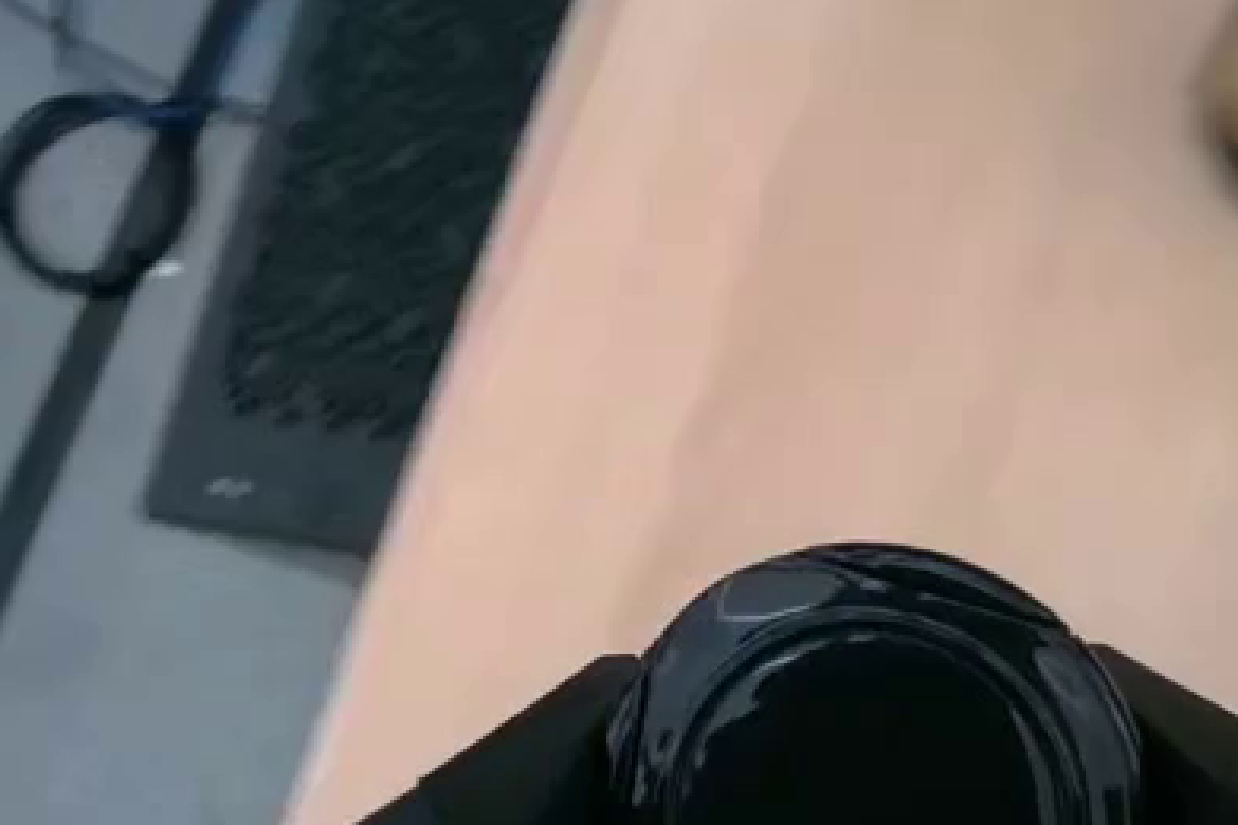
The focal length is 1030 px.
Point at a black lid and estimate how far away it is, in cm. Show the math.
Pixel: (874, 801)
Endpoints: (607, 812), (1134, 812)
Size in the image = 1134 − 607 = 527 px
Physical size ≈ 4.1 cm
Distance = focal length × physical size / size in the image = 1030 × 4.1 / 527 = 8.0 cm
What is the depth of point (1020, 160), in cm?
21.1
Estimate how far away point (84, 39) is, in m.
1.417
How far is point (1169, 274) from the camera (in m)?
0.201
